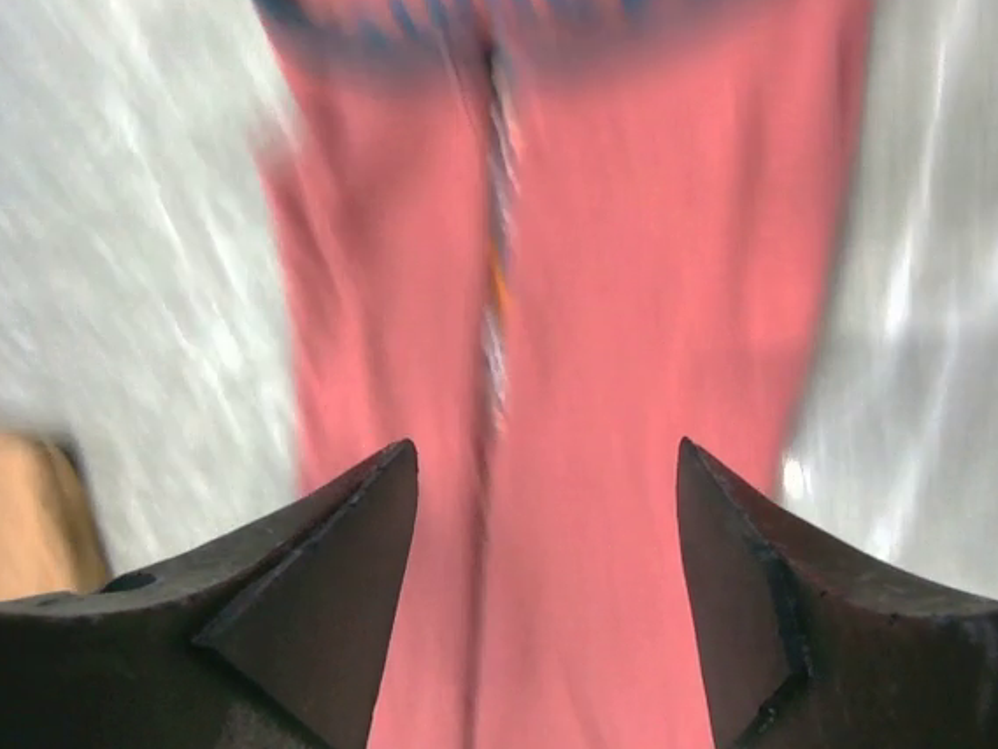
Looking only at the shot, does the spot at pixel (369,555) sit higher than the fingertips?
no
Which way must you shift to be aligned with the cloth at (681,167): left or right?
right
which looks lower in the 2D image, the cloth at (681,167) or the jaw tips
the jaw tips
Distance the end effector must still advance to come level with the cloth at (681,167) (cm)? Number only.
13.1
